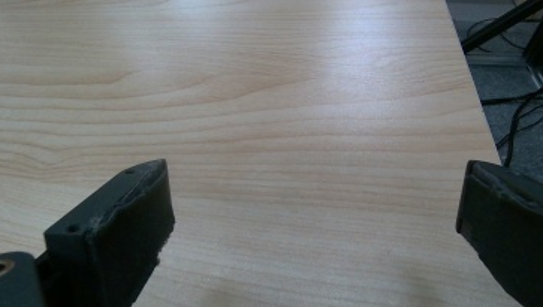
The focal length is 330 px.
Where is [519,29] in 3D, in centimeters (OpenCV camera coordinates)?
(109.3, -54.7, 136.9)

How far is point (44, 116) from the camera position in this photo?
187mm

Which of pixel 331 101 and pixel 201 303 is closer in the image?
pixel 201 303

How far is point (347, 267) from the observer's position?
11.5 cm

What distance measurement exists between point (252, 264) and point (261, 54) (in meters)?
0.136

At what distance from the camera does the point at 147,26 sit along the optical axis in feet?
0.805

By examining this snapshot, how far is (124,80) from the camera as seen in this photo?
0.666ft

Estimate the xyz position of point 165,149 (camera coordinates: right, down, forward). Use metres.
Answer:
(-0.052, -0.002, 0.161)

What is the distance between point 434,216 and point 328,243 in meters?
0.044

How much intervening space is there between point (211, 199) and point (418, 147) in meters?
0.096

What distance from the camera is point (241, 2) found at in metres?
0.257

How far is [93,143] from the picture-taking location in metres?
0.169

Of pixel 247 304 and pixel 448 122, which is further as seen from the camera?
pixel 448 122

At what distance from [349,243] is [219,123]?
8.9 centimetres

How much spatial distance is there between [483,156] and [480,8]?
170.3cm

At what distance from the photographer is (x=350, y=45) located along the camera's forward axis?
0.672ft

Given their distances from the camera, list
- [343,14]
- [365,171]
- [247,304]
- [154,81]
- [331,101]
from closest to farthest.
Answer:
[247,304], [365,171], [331,101], [154,81], [343,14]

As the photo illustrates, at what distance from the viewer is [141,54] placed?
0.722ft

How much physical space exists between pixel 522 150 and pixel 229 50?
1183 millimetres

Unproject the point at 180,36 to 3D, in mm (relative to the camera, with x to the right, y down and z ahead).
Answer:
(-64, -82, 231)

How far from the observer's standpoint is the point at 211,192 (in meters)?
0.142

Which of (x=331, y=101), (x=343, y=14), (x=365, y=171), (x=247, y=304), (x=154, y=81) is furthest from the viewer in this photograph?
(x=343, y=14)
